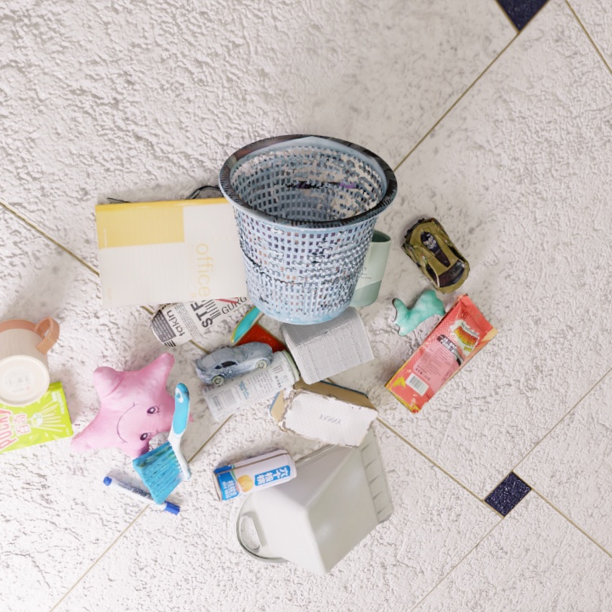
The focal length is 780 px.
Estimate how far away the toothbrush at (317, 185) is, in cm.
112.8
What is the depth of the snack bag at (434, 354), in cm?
131.4
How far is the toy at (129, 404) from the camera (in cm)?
115.6
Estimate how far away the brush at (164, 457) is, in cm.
113.6
